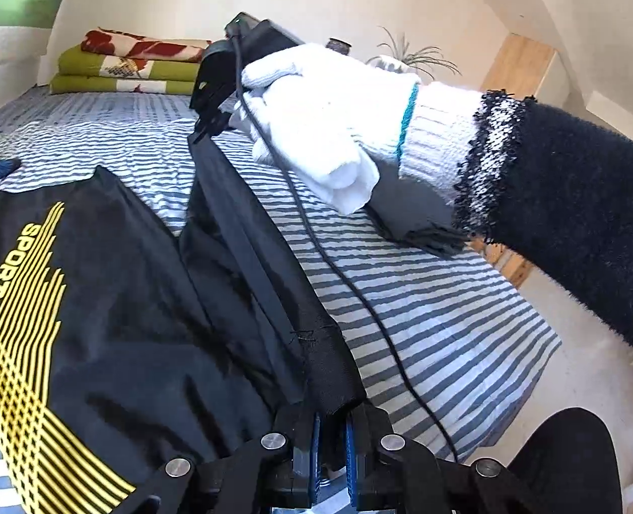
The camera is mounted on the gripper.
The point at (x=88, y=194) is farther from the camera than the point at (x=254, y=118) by ten centimetres.
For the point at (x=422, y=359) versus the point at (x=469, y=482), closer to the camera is the point at (x=469, y=482).
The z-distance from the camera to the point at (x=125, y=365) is eighteen centimetres.
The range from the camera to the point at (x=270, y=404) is twenty centimetres.
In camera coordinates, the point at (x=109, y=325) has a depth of twenty centimetres.
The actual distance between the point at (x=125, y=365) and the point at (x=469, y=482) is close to twenty-two centimetres.
